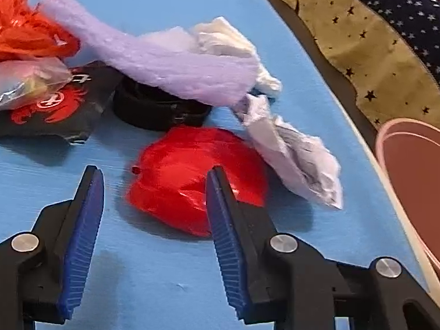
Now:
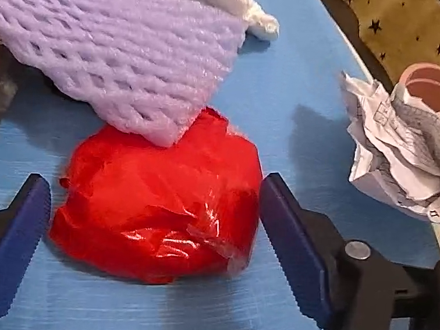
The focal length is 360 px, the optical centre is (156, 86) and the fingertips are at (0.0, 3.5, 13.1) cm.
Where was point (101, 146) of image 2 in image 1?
[165, 144]
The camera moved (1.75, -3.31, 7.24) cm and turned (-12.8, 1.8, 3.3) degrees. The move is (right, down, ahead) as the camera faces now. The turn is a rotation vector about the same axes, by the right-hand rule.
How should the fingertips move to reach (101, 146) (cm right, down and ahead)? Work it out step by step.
Match in image 1: (165, 144)
Lens distortion: small
Corrected for the turn = (165, 144) rotated by (12.8, -1.8, -3.3) degrees = (155, 63)
Shift in y = 63 - 146 = -83 px
Pixels from centre = 63 - 86 = -23 px
Depth = (focal length * move down - pixels from centre * move ahead) / shift = (360 * (-3.31) - (-23) * 7.24) / (-83) = (-1191.6 - (-166.52)) / (-83) = -1025.08 / (-83) = 12.4 cm
Right of the camera = (x - centre x) * depth / focal length = (101 - 156) * 12.4 / 360 = -1.9 cm
Down from the camera = (y - centre y) * depth / focal length = (146 - 86) * 12.4 / 360 = 2.1 cm
From the fingertips = (right, down, depth) - fingertips = (-1.9, 2.1, 12.4) - (0.0, 3.5, 13.1) = (-1.9, -1.4, -0.7) cm
Between the fingers? maybe
